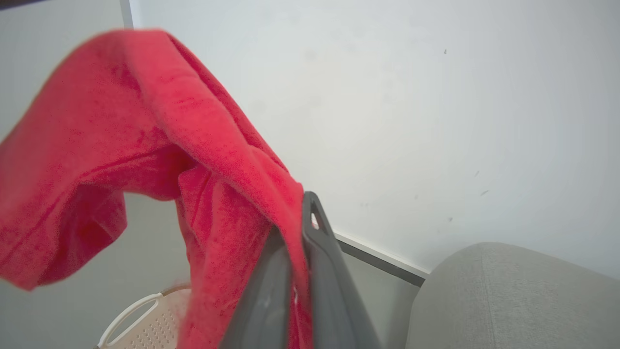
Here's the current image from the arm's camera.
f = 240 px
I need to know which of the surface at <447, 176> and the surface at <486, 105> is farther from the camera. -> surface at <447, 176>
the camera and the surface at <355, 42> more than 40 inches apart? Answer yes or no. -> no
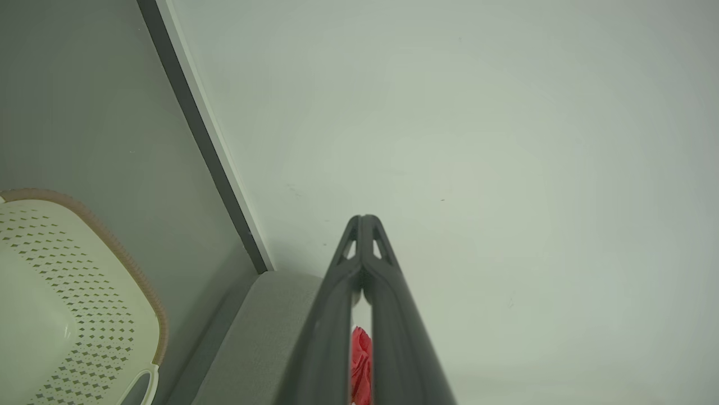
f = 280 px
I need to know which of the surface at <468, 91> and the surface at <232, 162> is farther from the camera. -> surface at <232, 162>
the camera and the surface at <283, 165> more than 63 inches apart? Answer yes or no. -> no
